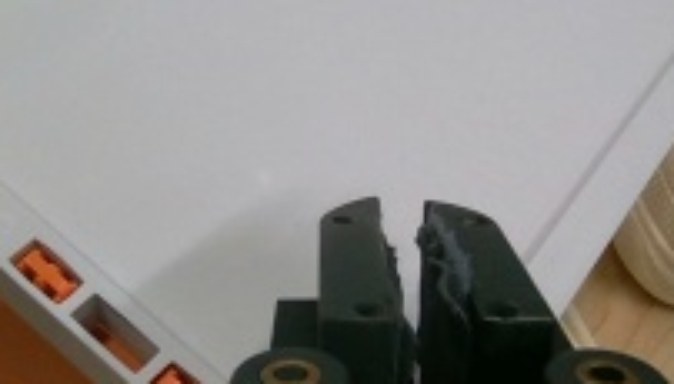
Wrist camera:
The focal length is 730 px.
[request] What is the distance between point (68,302) and point (41,222), measured point to point, in millimeters?
[reply] 12 mm.
[request] How do point (408,91) and point (68,302) compare, which is closer to the camera?
[reply] Point (68,302).
[request] Determine whether point (61,222) is positioned at a distance of less than 60 mm from the camera. Reply YES or NO.
[reply] NO.
[request] How far is point (61,222) away from point (408,91), in millimeters?
[reply] 65 mm.
[request] What distance separates point (468,85) from point (595,135), in millimeters?
[reply] 25 mm.
